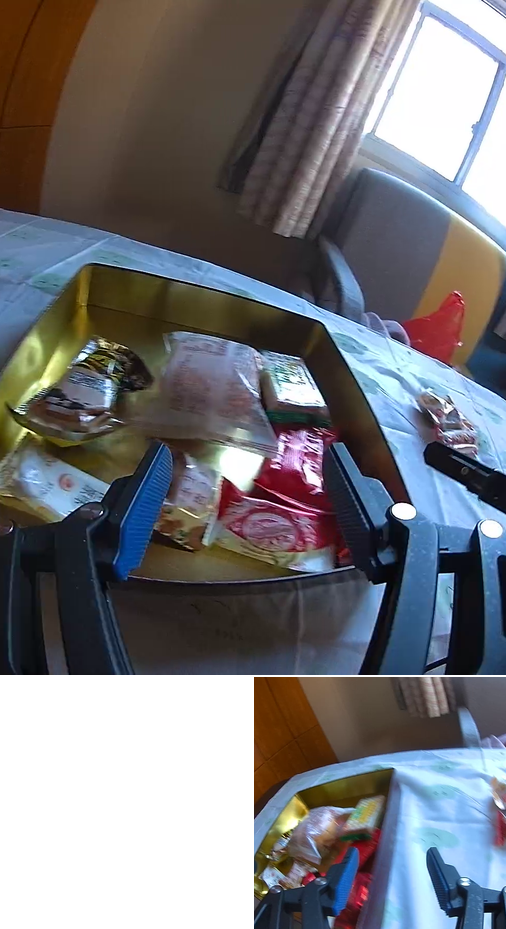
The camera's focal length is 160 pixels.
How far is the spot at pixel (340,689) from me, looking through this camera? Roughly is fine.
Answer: about 48 inches
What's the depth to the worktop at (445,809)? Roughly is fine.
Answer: about 9 inches
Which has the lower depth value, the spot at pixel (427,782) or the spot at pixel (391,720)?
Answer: the spot at pixel (427,782)
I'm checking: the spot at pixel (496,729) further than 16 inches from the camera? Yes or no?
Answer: yes
